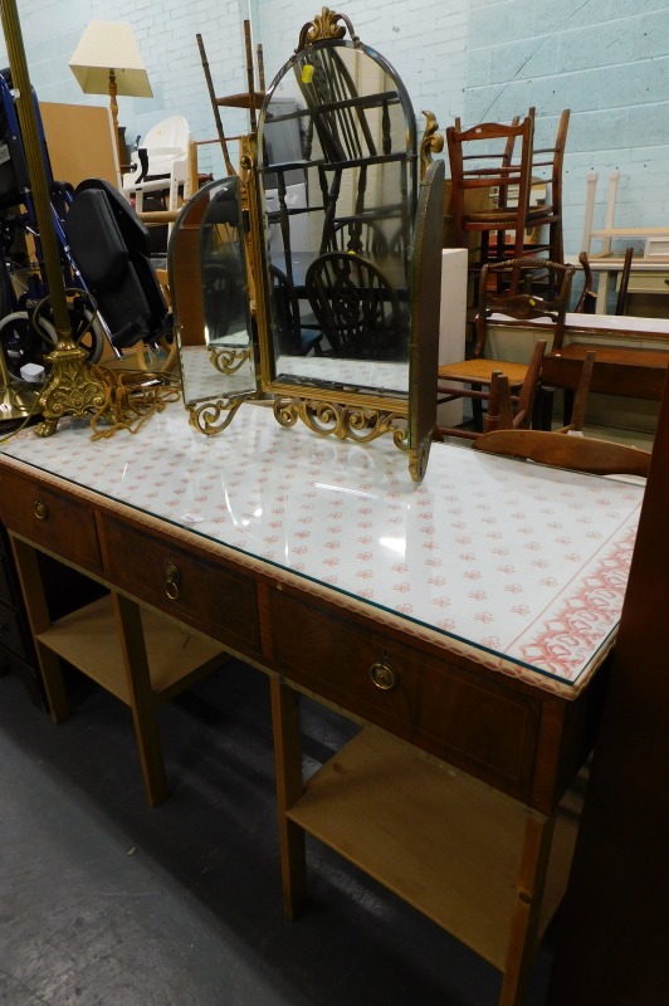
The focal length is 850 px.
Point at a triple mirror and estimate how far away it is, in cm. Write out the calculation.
Pixel: (321, 258)
Edges: (309, 428), (336, 16)
Size in the image = √((336 - 309)² + (428 - 16)²) = 413 px
Physical size ≈ 73.2 cm
Depth = focal length · physical size / size in the image = 850 · 73.2 / 413 = 150.7 cm
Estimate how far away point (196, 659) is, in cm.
176.4
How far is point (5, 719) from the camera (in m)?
1.97
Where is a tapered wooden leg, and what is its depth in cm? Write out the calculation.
Pixel: (288, 795)
Edges: (283, 684), (293, 916)
Size in the image = √((293 - 283)² + (916 - 684)²) = 232 px
Physical size ≈ 37.4 cm
Depth = focal length · physical size / size in the image = 850 · 37.4 / 232 = 137.0 cm
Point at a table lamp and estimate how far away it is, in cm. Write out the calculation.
Pixel: (111, 66)
Edges: (98, 22), (123, 162)
Size in the image = √((123 - 98)² + (162 - 22)²) = 142 px
Physical size ≈ 60.2 cm
Depth = focal length · physical size / size in the image = 850 · 60.2 / 142 = 360.4 cm
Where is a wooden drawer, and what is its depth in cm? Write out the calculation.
Pixel: (416, 693)
Edges: (270, 618), (532, 756)
Size in the image = √((532 - 270)² + (756 - 618)²) = 296 px
Physical size ≈ 37.8 cm
Depth = focal length · physical size / size in the image = 850 · 37.8 / 296 = 108.5 cm
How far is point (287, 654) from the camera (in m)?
1.22
